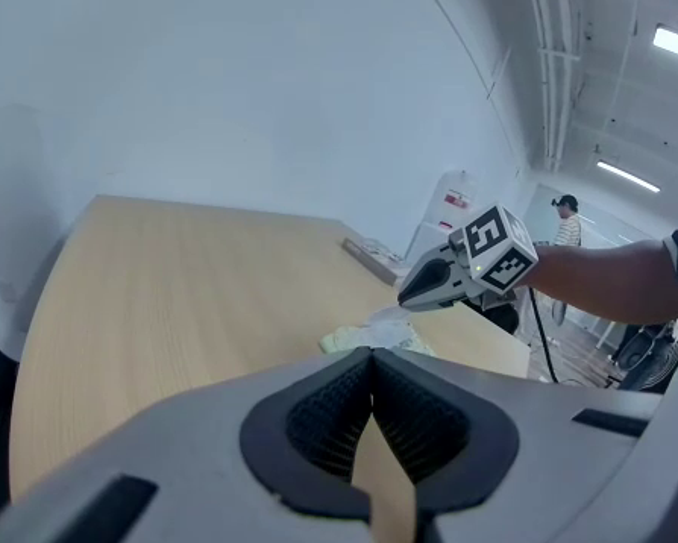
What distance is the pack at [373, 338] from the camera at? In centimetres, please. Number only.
35.2
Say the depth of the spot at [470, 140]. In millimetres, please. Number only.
1592
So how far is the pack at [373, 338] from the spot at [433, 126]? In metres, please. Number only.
1.482
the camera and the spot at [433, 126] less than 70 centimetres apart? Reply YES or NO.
NO
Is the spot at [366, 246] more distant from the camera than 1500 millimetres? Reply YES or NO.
NO
